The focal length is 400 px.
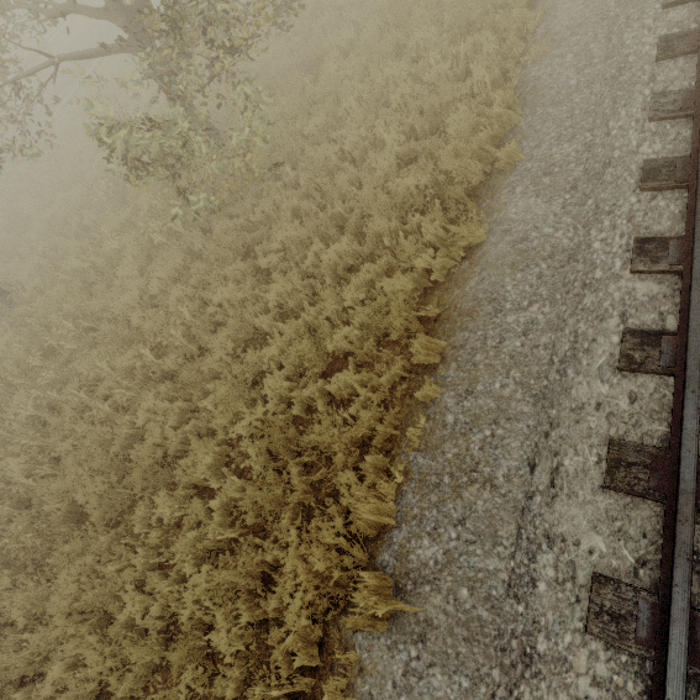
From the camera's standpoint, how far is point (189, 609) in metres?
4.28

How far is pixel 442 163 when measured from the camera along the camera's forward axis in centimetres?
583

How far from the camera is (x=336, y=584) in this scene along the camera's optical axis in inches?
157

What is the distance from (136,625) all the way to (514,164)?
774 cm

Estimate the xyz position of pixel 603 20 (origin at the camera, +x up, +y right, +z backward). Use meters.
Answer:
(4.74, 3.66, -5.75)

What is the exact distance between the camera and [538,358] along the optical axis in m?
3.90

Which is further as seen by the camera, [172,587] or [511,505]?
[172,587]

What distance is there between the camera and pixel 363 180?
6.86 m

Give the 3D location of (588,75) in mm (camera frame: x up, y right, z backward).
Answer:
(3693, 3232, -5372)

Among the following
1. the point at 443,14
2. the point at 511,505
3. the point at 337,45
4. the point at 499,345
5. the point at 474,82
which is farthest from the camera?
the point at 337,45

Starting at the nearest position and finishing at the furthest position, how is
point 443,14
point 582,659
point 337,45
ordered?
point 582,659 < point 443,14 < point 337,45

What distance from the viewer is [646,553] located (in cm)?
275

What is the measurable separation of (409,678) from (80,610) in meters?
4.56

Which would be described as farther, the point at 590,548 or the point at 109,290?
the point at 109,290

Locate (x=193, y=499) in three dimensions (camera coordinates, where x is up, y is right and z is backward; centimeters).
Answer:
(-204, -212, -536)

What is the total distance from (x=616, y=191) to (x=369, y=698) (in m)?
5.48

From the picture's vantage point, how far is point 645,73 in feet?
15.7

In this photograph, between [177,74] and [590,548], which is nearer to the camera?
[590,548]

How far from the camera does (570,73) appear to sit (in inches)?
218

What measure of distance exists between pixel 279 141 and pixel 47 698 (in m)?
9.58

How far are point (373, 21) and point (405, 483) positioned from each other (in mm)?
9710

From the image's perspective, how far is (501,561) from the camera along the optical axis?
3237mm

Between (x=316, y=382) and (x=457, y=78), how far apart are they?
6203 mm
